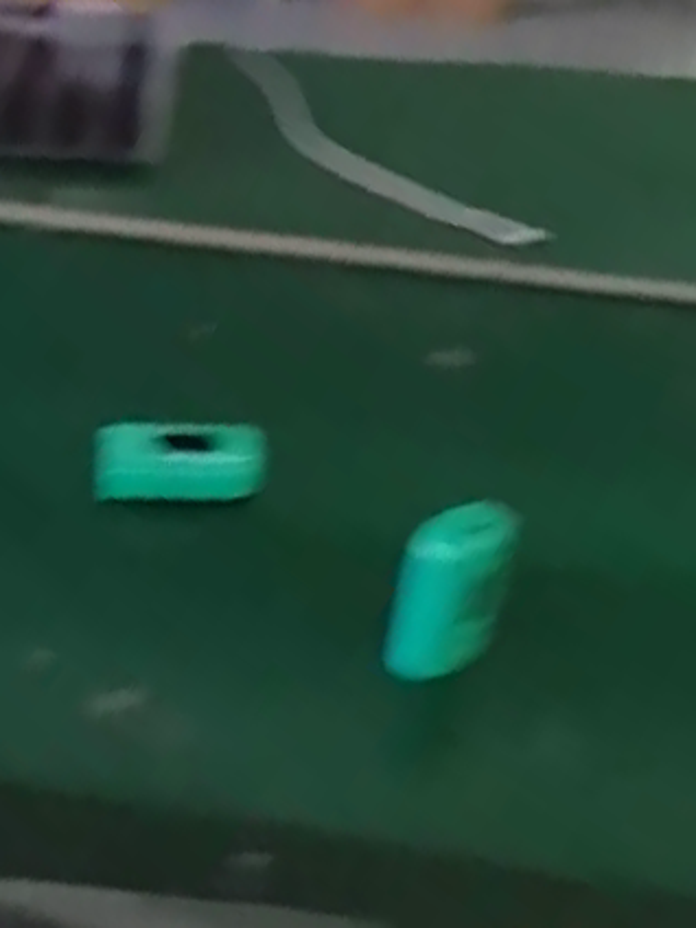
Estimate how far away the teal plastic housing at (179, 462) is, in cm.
55.9
